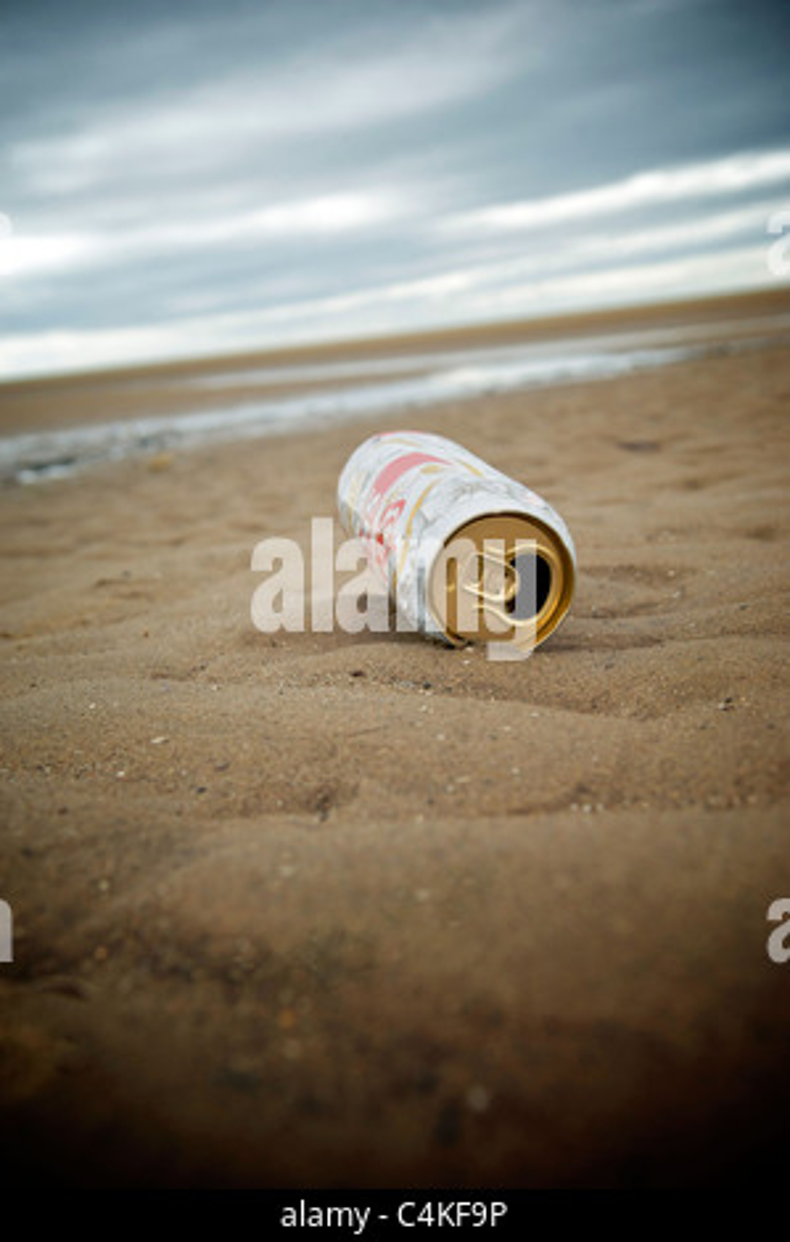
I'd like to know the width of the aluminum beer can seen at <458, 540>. 2.5 in
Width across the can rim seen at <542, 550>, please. 2.2 in
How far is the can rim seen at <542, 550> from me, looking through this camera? 12.1 in
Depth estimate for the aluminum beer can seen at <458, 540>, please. 11.9 in
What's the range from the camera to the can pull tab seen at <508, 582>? 12.4 in
